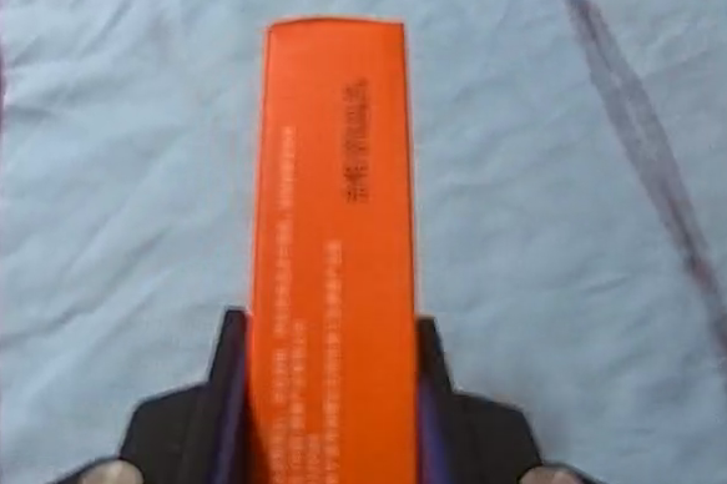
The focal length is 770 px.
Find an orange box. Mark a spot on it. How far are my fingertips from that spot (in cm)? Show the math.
Where the fingertips would meet: at (324, 363), depth ≈ 13.1 cm
Orange box: at (337, 248), depth ≈ 10.9 cm
Forward = object depth − fingertip depth = 10.9 − 13.1 = -2.2 cm
Right of the fingertips ≈ 0.2 cm
Down from the fingertips ≈ -2.2 cm
Straight-line distance = √(forward² + right² + down²) = √((-2.2)² + 0.2² + (-2.2)²) = 3.1 cm
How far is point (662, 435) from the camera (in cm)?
18.0
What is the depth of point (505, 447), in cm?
8.7
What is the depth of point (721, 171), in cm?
22.5
